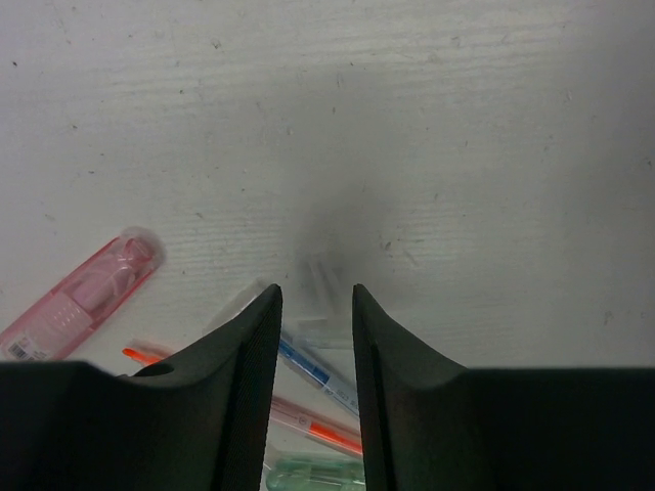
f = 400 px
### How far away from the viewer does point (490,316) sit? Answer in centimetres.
17 cm

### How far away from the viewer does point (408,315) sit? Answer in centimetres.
17 cm

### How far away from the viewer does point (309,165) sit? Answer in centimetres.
15 cm

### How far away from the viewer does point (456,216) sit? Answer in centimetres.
16 cm

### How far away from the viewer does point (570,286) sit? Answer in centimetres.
17 cm

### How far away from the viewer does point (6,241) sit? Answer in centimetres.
17 cm

